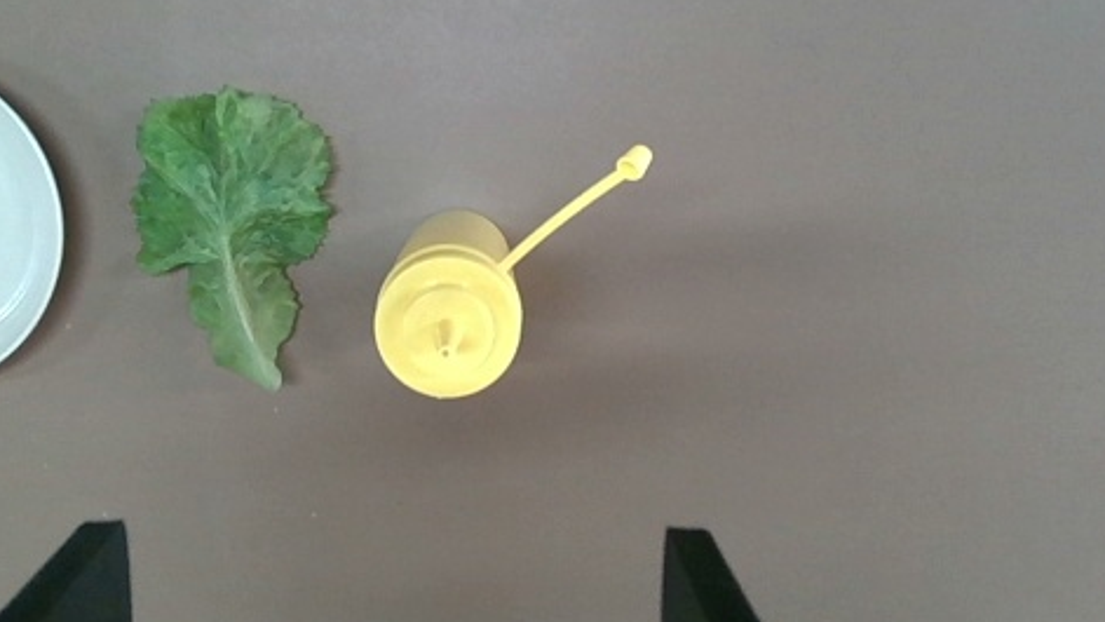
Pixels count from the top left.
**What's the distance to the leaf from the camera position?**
52.2 centimeters

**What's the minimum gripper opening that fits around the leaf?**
10.7 centimeters

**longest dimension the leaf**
15.8 centimeters

